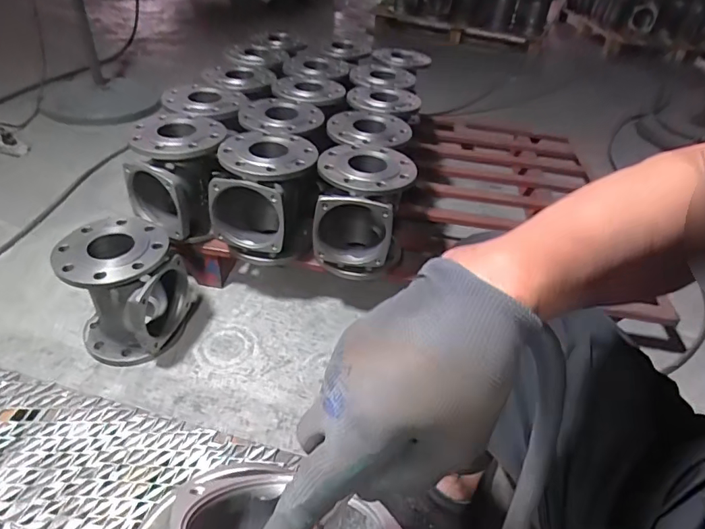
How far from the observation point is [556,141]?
1867 mm

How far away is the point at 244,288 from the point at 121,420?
1.748 feet

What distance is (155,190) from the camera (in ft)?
3.25

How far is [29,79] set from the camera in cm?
174.4

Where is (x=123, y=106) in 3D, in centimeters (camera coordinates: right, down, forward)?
(-87.5, -60.3, 178.6)

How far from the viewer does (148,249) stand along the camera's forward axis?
2.858 ft

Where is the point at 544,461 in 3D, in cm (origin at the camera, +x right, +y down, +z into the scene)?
(16.3, 16.7, 39.8)

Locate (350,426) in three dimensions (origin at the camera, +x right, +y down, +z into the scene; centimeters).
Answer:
(-0.1, 7.6, 21.8)

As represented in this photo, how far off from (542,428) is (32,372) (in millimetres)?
934

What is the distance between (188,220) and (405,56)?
1.05 meters

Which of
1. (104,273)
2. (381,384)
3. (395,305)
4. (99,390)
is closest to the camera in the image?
(381,384)

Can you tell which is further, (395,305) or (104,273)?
(104,273)

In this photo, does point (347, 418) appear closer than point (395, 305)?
Yes

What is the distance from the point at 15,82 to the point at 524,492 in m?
2.12

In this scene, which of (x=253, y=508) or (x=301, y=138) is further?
(x=301, y=138)

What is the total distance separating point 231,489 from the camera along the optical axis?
374 mm

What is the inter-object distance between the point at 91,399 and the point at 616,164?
261.4 centimetres

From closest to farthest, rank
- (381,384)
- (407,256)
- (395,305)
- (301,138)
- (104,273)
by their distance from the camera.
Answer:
(381,384)
(395,305)
(104,273)
(301,138)
(407,256)

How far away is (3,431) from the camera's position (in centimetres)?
59.5

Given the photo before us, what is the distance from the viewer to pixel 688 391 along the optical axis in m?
1.02

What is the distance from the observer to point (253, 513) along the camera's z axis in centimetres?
38.9

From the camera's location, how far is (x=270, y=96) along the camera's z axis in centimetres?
118.4

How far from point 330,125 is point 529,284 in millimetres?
936
